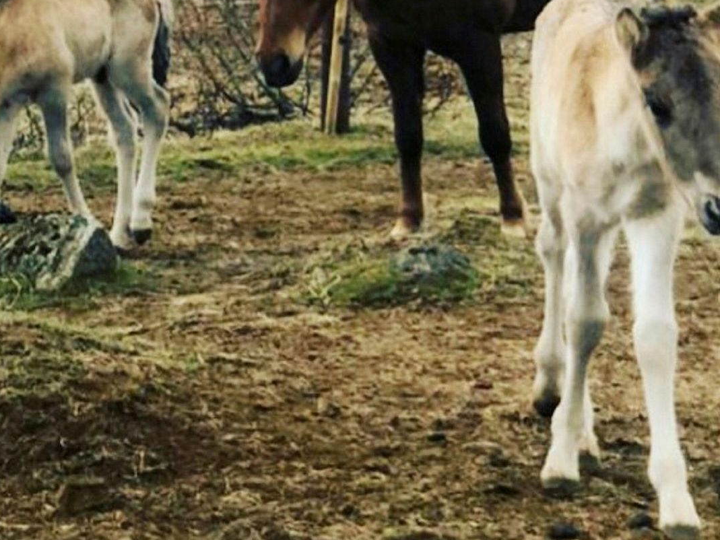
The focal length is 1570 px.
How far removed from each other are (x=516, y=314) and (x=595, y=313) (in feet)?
7.83

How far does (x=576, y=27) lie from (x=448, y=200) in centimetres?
469

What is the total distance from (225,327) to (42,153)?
5420 mm

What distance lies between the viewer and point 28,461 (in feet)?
16.5

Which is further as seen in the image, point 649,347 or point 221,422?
point 221,422

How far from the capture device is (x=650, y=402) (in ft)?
13.5

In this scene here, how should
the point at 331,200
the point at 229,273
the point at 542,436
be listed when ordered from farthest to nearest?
1. the point at 331,200
2. the point at 229,273
3. the point at 542,436

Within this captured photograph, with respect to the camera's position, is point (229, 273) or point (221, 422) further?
point (229, 273)

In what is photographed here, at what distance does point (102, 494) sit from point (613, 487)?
1540 millimetres

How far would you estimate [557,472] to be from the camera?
4645 millimetres

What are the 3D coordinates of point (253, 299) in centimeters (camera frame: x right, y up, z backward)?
(-49, -13, -721)

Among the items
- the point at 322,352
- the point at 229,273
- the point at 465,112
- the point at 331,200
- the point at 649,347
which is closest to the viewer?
the point at 649,347

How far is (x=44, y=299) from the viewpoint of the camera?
714 centimetres

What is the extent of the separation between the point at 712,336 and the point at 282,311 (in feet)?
6.12

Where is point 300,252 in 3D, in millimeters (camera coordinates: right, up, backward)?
(-310, 89, -8158)

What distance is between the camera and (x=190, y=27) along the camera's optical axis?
50.3 ft

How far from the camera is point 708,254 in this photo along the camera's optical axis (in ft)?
25.8

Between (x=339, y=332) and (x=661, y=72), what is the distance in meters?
2.87

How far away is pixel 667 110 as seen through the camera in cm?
394

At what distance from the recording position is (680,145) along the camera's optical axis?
392 centimetres

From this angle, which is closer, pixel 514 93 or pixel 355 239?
pixel 355 239

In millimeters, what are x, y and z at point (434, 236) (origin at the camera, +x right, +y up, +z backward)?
(387, 173, -8147)

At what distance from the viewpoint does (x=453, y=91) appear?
1472 centimetres
